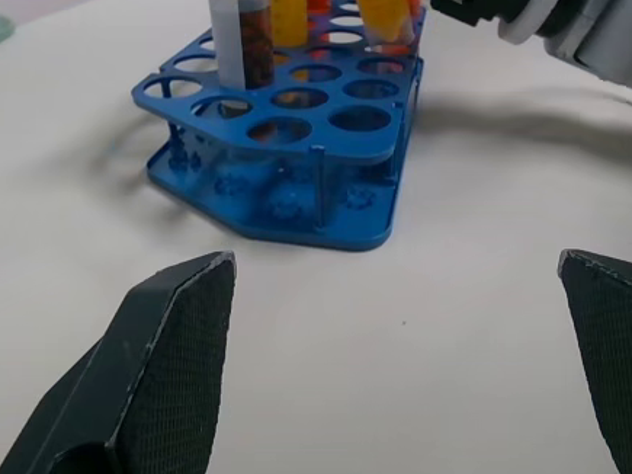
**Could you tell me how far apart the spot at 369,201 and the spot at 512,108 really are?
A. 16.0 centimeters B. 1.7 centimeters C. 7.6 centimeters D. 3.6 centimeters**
A. 16.0 centimeters

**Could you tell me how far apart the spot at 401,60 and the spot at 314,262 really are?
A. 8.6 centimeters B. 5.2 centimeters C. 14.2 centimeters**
C. 14.2 centimeters

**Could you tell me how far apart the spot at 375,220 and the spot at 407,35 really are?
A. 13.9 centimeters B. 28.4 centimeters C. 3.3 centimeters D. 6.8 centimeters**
A. 13.9 centimeters

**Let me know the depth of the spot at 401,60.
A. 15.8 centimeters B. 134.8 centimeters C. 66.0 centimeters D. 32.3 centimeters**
D. 32.3 centimeters

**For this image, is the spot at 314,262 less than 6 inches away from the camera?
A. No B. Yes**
A. No

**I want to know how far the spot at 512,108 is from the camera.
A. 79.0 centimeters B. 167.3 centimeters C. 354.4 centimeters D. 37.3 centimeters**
D. 37.3 centimeters

